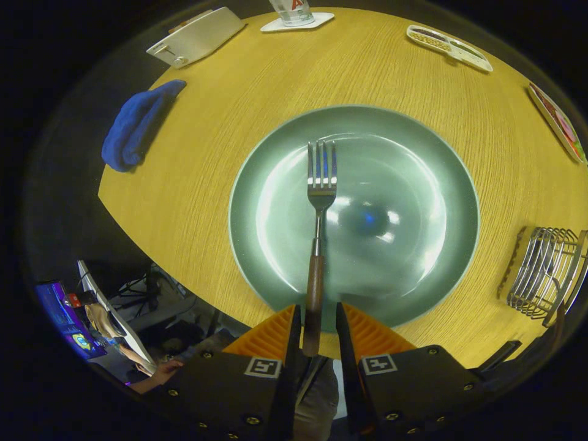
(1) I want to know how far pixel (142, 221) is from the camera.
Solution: 0.247 metres.
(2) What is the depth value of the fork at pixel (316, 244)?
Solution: About 0.154 metres.
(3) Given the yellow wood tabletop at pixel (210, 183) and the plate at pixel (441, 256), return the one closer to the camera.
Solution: The plate, I think.
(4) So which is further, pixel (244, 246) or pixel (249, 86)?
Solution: I think pixel (249, 86).
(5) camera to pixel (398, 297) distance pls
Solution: Estimated at 0.140 metres.
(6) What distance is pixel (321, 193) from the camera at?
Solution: Maybe 0.161 metres.
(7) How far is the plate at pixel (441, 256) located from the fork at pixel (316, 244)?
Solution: About 0.107 metres apart.
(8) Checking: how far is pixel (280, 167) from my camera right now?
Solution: That's 0.168 metres.
